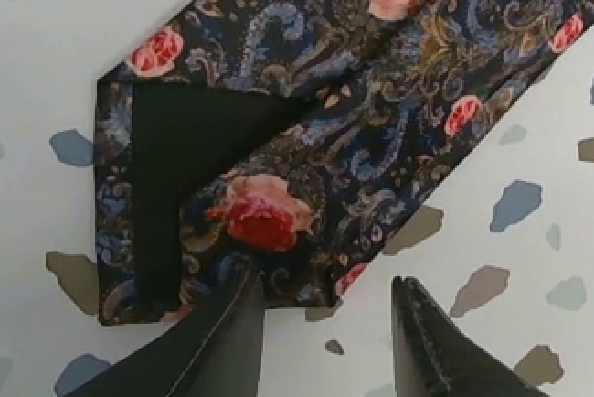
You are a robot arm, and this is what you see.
[request] Distance between end-effector fingertips and the paisley necktie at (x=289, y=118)? Tell me briefly.
[reply] It measures 1.5 in.
